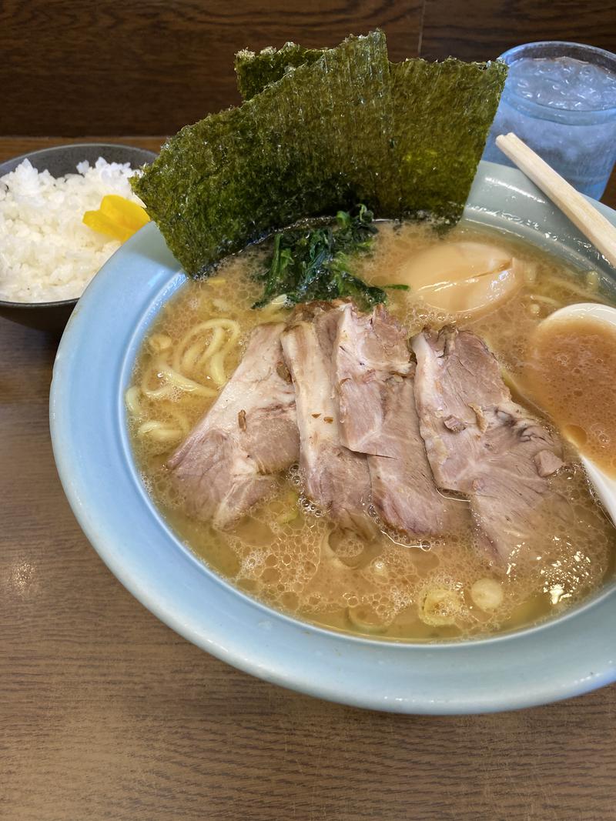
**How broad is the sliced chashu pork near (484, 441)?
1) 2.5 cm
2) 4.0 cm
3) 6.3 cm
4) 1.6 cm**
2

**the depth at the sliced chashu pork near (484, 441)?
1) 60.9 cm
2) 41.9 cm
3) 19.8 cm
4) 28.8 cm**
4

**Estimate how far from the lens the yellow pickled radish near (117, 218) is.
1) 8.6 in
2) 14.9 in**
2

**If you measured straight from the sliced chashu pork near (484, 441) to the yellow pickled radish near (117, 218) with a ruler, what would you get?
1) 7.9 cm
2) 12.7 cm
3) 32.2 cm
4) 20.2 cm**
4

